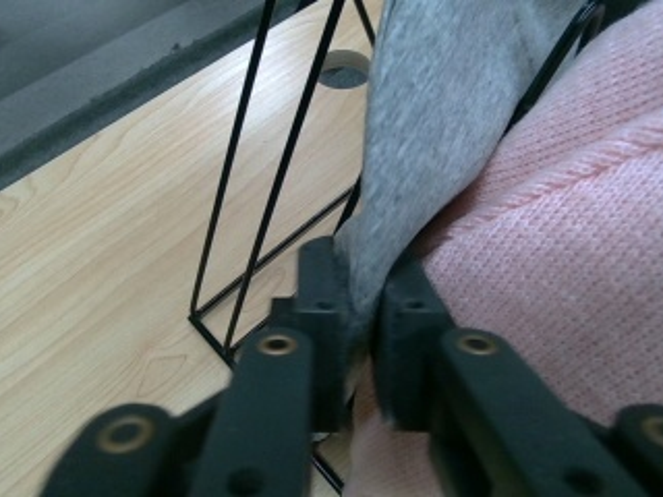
The distance from the camera to the spot at pixel (x=262, y=133) is 32.3 centimeters.
The distance from the camera to the spot at pixel (x=235, y=110) is 33.5 centimeters.
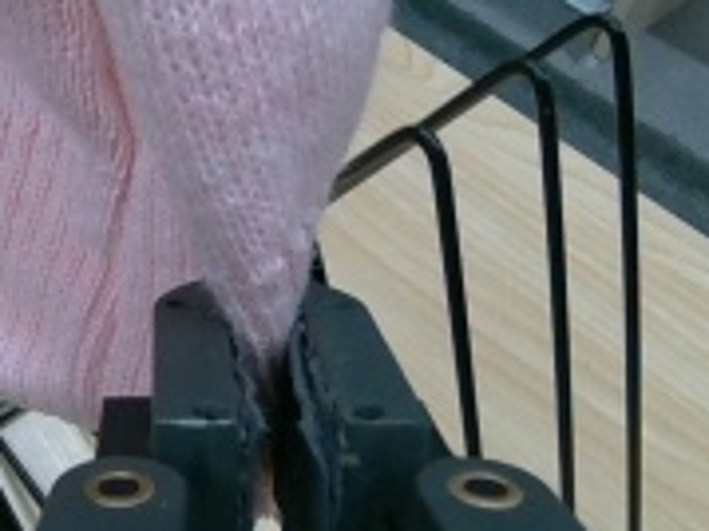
The distance from the camera to the spot at pixel (x=635, y=1) is 144.4 centimeters.
The distance from the camera to the spot at pixel (x=703, y=382) is 36.6 centimeters.
